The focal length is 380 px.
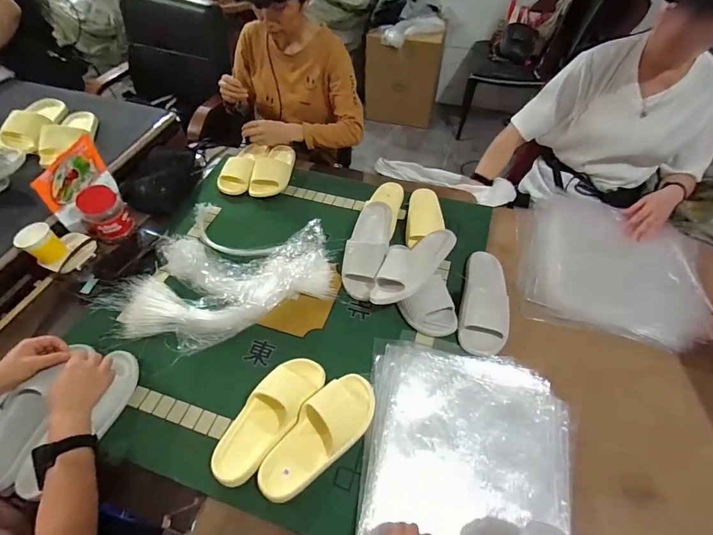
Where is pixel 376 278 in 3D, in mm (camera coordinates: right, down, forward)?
(44, 23, 839)

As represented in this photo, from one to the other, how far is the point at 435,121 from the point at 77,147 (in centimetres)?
191.3

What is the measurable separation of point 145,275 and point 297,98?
26.71 inches

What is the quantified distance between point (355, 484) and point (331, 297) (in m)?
0.376

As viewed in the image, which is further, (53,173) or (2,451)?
(53,173)

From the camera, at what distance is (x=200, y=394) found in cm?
74.5

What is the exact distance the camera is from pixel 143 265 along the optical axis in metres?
0.920

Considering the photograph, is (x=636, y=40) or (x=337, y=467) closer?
(x=337, y=467)

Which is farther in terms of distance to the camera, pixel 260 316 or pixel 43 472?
pixel 260 316

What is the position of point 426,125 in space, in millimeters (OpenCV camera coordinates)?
(428, -872, 2311)

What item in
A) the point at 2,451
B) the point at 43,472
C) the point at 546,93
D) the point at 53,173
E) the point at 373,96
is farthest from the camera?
the point at 373,96

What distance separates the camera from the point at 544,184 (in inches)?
46.08

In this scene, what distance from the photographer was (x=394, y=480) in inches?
24.12

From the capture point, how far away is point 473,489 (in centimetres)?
62.4

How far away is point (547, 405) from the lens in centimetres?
69.5

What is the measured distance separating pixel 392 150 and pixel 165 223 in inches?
54.97

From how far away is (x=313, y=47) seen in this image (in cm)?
108.4

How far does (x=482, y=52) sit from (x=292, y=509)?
2207mm

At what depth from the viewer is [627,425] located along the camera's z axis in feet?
2.202

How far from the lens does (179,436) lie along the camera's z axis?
0.686m

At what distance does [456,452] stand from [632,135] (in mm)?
936

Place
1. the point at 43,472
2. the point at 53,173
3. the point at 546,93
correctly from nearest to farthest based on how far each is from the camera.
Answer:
1. the point at 43,472
2. the point at 53,173
3. the point at 546,93

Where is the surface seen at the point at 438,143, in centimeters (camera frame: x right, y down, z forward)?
(46.5, -70.2, 213.9)
